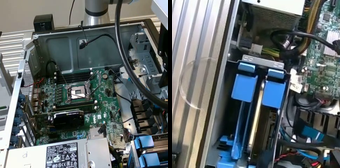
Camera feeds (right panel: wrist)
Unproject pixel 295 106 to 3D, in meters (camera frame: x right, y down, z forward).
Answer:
(0.069, 0.039, 0.367)

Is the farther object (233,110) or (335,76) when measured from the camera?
(335,76)

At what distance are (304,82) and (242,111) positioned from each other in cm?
15.0

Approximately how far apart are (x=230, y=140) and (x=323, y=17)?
0.250 m

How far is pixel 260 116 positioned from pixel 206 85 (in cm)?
18.8

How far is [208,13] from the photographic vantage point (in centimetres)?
38.7

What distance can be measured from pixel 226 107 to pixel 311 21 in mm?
158

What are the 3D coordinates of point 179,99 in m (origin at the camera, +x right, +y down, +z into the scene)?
(-0.134, 0.026, 0.397)

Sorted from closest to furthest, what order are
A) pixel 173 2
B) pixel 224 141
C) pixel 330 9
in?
pixel 224 141 < pixel 330 9 < pixel 173 2

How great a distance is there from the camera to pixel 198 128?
1.302 feet

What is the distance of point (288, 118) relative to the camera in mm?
369

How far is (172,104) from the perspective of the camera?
1.305 ft

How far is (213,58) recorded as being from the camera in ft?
1.278

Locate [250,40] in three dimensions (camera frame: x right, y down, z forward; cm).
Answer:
(-0.6, -4.9, 23.9)

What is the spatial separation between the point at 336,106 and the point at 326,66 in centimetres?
7.9

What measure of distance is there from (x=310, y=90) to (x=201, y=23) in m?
0.227

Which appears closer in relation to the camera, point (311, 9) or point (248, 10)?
point (248, 10)

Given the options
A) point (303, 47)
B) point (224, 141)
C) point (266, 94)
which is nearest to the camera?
point (266, 94)

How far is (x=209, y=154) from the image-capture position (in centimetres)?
25.6

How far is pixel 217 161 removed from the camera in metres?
0.239

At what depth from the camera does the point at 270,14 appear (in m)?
0.232

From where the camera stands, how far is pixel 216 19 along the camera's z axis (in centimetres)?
38.7
